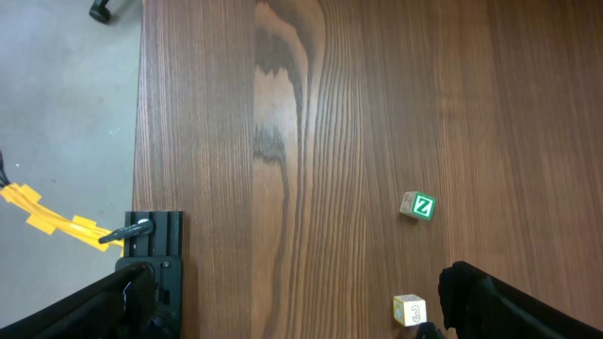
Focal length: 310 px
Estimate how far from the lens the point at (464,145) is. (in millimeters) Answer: The depth is 457 mm.
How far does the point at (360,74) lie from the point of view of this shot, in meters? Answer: Around 0.440 m.
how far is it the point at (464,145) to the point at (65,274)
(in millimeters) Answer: roughly 548 mm
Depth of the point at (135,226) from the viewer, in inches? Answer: Looks like 13.5 in.
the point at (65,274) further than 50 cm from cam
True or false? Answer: false
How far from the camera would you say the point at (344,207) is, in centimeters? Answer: The depth is 41.2 cm.
